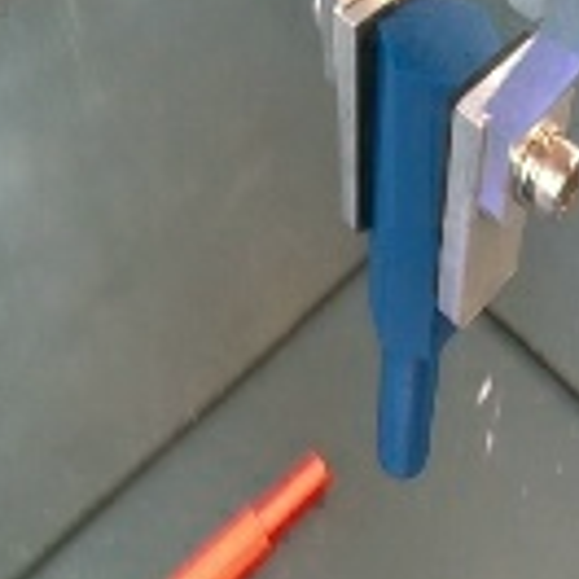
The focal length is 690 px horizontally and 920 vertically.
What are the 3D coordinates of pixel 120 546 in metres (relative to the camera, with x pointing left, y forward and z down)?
(0.098, 0.408, 0.113)

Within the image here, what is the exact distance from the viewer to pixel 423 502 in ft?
1.303

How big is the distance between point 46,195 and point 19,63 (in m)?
0.055

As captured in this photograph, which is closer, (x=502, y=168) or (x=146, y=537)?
(x=502, y=168)

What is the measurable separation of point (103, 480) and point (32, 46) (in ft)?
0.619

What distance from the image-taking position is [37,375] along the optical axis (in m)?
0.406

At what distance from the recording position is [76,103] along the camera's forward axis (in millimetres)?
421

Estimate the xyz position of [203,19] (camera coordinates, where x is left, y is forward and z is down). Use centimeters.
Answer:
(5.2, 45.3, -12.6)

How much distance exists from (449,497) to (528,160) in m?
0.309

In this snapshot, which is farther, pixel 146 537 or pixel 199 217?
pixel 199 217

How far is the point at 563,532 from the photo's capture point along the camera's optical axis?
37.4cm

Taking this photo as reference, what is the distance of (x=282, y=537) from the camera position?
397 millimetres

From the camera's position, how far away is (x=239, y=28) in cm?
46.2

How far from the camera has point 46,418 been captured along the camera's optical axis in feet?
1.335

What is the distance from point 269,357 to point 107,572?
0.144 m

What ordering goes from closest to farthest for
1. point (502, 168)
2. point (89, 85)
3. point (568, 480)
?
point (502, 168) < point (568, 480) < point (89, 85)

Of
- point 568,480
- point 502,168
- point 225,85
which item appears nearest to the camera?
point 502,168

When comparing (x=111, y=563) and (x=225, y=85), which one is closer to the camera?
(x=111, y=563)

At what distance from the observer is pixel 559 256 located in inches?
16.70

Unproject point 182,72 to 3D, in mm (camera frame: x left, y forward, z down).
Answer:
(65, 447, -100)

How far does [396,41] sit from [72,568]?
1.133ft

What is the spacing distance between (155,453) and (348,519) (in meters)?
0.127

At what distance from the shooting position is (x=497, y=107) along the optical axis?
11.3cm
